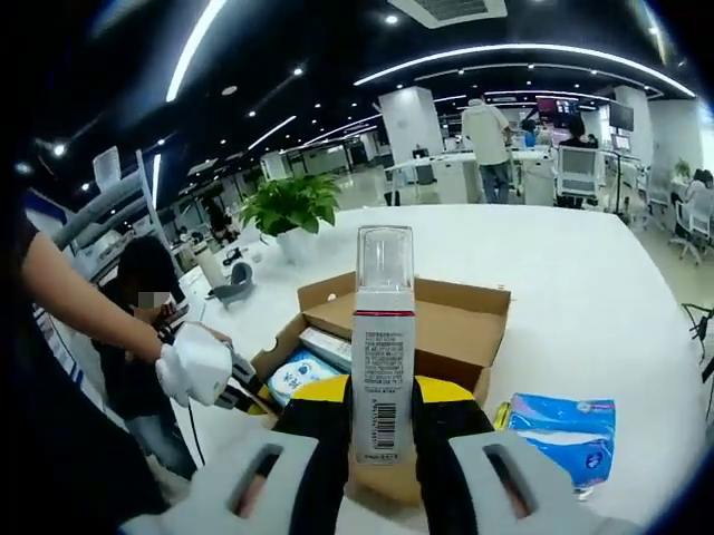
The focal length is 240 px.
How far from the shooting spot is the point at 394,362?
0.10 metres

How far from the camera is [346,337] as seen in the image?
1.049 feet

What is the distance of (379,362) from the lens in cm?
9.6

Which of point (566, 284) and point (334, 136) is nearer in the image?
point (566, 284)

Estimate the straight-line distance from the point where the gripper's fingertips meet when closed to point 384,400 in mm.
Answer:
35

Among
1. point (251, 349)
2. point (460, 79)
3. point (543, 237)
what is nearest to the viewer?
point (251, 349)

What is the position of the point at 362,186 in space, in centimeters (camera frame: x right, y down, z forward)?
(-29.8, -197.4, 517.5)

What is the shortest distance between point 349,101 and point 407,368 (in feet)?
19.45

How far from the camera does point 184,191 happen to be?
14.561 ft

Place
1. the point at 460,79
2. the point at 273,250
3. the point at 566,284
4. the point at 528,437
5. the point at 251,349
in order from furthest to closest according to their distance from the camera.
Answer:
1. the point at 460,79
2. the point at 273,250
3. the point at 251,349
4. the point at 566,284
5. the point at 528,437

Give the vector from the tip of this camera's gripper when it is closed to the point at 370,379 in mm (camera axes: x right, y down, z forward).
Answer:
(-13, -9, -33)

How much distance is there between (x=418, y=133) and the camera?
465.4 centimetres

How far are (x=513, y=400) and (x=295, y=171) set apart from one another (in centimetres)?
625.5

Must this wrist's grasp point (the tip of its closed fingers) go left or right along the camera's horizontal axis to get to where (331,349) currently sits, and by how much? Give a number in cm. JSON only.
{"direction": "left", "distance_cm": 7.2}

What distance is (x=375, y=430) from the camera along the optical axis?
0.09 meters

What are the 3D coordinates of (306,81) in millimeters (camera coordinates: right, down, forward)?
(-1240, -3436, 3070)

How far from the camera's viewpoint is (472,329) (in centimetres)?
28.8

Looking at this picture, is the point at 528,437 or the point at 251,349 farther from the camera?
the point at 251,349

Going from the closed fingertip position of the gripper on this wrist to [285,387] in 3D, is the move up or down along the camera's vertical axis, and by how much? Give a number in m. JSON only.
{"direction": "down", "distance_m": 0.100}

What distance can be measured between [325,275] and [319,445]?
63.0 cm

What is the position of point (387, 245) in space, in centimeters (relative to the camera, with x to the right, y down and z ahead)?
(0.6, -1.2, 10.6)

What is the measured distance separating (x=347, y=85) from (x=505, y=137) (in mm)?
3526

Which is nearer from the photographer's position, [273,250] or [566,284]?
[566,284]

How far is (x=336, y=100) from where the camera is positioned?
4.18m

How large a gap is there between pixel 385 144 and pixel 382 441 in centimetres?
622.8

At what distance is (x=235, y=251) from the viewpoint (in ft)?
3.70

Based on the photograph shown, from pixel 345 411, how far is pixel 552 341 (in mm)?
359
